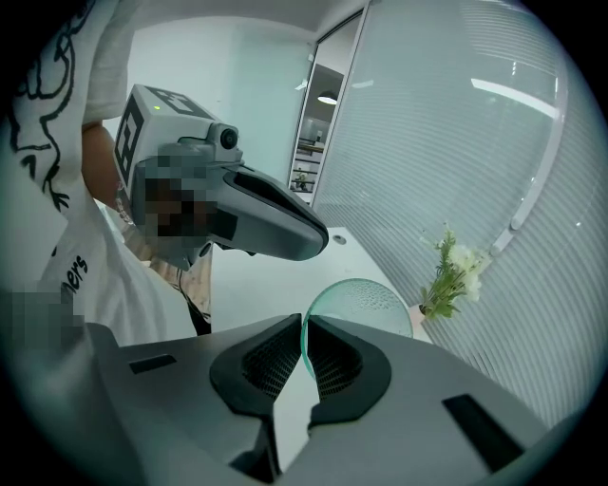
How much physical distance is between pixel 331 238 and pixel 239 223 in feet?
1.861

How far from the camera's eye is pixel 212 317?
0.953ft

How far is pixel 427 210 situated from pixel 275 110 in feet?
5.745

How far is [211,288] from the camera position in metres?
0.345

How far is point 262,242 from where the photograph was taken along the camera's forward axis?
0.315ft

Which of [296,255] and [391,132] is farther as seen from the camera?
[391,132]

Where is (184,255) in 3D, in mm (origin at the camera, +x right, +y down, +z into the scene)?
(-119, 13, 116)

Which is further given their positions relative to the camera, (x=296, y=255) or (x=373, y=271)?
(x=373, y=271)

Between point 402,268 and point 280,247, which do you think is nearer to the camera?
point 280,247

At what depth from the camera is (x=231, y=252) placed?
45.6cm

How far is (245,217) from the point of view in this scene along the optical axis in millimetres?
85

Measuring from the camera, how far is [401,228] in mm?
541

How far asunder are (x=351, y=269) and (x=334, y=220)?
0.520 metres

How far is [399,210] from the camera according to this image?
53.7cm

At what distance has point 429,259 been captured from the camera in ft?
1.421

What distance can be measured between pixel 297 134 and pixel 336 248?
1.627 metres

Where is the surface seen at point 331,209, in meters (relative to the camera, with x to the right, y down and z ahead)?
(0.188, -0.239, 1.002)
